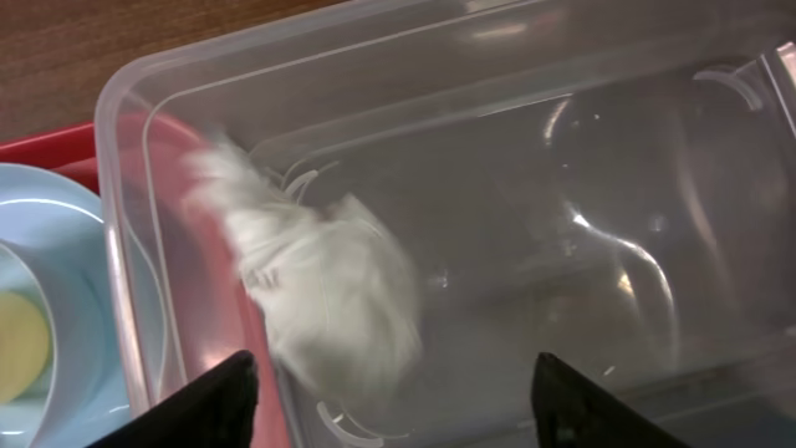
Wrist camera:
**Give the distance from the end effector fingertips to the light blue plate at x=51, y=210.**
Approx. 8.6 inches

